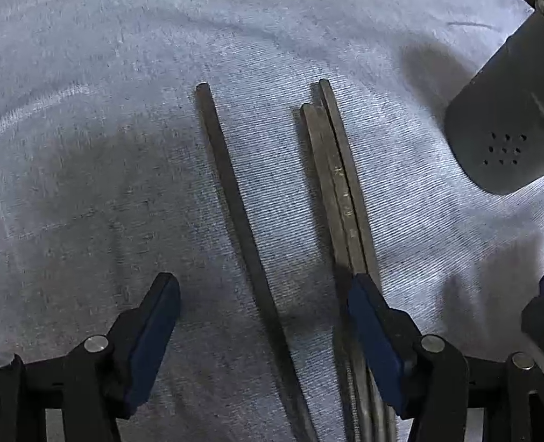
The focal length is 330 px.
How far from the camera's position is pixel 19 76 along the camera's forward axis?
0.461ft

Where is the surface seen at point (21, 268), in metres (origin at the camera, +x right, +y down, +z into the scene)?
(-0.111, 0.024, 0.116)

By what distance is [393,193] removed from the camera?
0.523ft

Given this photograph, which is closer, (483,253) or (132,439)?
(132,439)

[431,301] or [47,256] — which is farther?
[431,301]

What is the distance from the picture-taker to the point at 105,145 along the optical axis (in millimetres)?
139

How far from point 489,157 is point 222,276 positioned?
0.15m

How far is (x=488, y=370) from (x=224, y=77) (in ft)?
0.57

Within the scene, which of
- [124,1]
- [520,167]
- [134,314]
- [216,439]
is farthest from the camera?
[124,1]

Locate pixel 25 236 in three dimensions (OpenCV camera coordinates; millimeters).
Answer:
(-112, 10, 120)

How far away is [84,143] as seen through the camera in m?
0.14

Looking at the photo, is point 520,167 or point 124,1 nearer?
point 520,167

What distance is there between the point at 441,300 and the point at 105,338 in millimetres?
147

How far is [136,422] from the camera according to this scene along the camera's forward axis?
0.355ft

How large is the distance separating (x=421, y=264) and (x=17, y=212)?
0.645 ft

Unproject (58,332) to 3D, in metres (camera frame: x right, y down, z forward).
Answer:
(-0.089, 0.049, 0.112)

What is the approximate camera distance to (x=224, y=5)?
18.0 cm

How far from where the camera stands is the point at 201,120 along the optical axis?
0.498 feet

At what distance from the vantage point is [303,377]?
12.6cm

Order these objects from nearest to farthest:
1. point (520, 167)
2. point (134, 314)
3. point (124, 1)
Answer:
1. point (134, 314)
2. point (520, 167)
3. point (124, 1)

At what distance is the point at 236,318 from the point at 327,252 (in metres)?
0.05

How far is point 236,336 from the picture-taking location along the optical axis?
0.13m

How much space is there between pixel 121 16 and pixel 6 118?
0.315 ft
